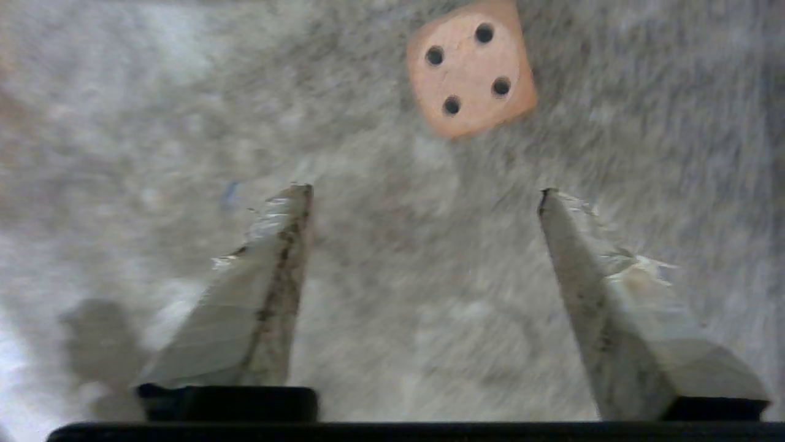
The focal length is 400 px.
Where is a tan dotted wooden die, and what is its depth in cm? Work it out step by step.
Position in the image: (470, 71)
Edge pixels: (412, 84), (525, 53)
Size in pixels = √((525 − 412)² + (84 − 53)²) = 117 px
Physical size ≈ 4.5 cm
Distance = focal length × physical size / size in pixels = 400 × 4.5 / 117 = 15.4 cm
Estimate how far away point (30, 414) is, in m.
0.531
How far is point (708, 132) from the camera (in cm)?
18.1
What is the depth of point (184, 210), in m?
0.306
